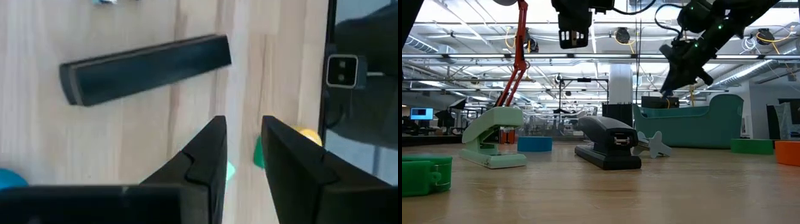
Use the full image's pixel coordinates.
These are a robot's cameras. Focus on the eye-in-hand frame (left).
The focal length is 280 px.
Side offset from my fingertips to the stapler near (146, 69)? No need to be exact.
Left: 7 centimeters
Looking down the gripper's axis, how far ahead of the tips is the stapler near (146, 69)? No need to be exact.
11 centimeters
